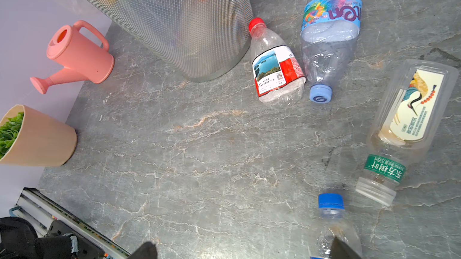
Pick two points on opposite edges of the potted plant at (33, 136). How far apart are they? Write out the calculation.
Physical size ≈ 12.6 cm
Edges: (31, 165), (35, 110)
Apparent size = √((35 − 31)² + (165 − 110)²) = 55 px
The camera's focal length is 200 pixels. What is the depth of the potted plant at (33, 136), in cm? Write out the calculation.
Depth = focal length × physical size / apparent size = 200 × 12.6 / 55 = 45.8 cm
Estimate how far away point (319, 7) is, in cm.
32.9
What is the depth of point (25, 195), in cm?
57.9
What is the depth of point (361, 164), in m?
0.286
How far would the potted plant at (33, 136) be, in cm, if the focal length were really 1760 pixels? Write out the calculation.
Depth = focal length × physical size / apparent size = 1760 × 12.6 / 55 = 403.2 cm
